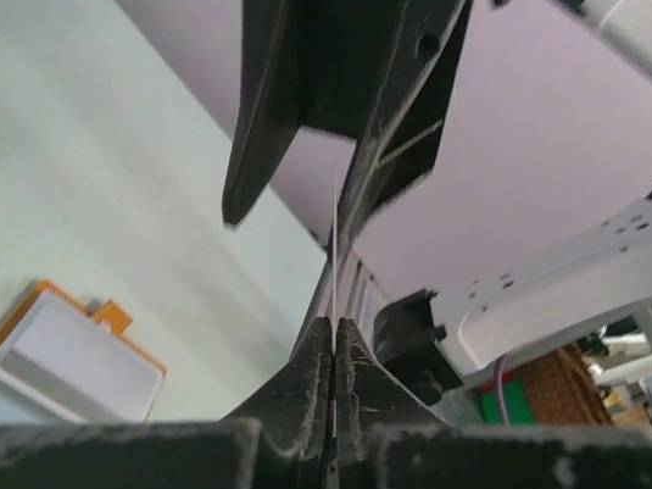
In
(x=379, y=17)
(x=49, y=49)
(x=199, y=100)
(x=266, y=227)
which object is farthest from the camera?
(x=199, y=100)

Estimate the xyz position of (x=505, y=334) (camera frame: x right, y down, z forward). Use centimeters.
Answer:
(14.1, 7.1, 40.6)

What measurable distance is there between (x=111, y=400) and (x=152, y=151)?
10.69 inches

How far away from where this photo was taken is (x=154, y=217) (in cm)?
46.1

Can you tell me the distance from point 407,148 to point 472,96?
0.471m

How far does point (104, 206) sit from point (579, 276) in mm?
367

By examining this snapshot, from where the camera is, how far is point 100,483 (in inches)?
1.21

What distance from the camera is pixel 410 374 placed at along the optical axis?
42.6cm

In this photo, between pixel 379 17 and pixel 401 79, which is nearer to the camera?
pixel 401 79

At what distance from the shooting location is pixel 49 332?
307 mm

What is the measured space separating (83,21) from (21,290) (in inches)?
13.20

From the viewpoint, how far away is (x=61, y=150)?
41.3 cm

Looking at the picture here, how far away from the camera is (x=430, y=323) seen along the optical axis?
1.405 ft

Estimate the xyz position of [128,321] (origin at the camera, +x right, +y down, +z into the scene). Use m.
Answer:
(-0.135, 0.053, 0.359)

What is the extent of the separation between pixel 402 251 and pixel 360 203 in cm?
59.2

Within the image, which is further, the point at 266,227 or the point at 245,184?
the point at 266,227

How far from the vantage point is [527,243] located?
725 mm

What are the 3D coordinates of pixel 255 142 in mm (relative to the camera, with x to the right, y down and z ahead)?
(-27, -39, 201)

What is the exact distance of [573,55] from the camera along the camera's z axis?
608mm

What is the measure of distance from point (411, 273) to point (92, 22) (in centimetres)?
51.3

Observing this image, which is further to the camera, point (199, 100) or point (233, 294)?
point (199, 100)

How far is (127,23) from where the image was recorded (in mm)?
608

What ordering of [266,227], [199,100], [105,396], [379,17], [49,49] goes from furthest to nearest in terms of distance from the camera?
[199,100]
[266,227]
[49,49]
[105,396]
[379,17]
